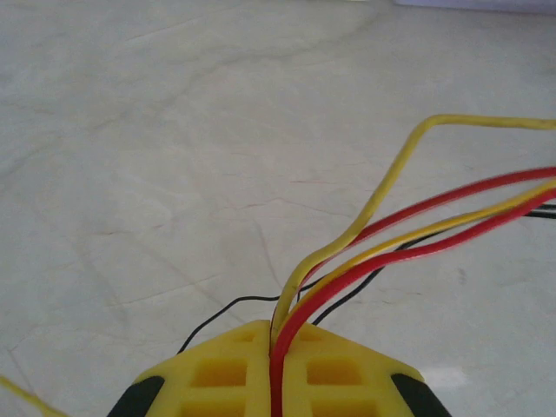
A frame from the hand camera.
### Is distance camera to the spot at pixel column 300, row 180 smaller than 20 in?
yes

### Please tell me the depth of the spot at pixel column 420, row 54 as seen from the camera. No need to be exact.
around 11 in

### What's the camera depth reading for the spot at pixel column 240, row 360? No need to be exact.
around 3 in

### What's the depth to the spot at pixel column 135, row 316? No need to be exact.
around 10 in

### Estimate how far from the lens the spot at pixel column 143, row 281 is. No need to be exact.
around 10 in

### Estimate depth: the spot at pixel column 66, row 99. No need to be exact.
around 10 in

